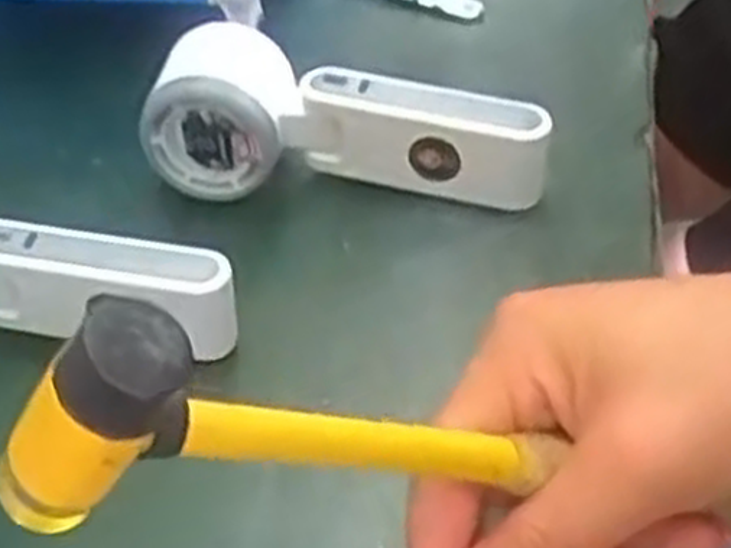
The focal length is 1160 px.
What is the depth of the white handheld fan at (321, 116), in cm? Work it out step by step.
Edges: (146, 95), (539, 203)
Real size ≈ 17.4 cm
Size in the image = √((539 - 146)² + (203 - 95)²) = 408 px
Depth = focal length × real size / size in the image = 1160 × 17.4 / 408 = 49.5 cm
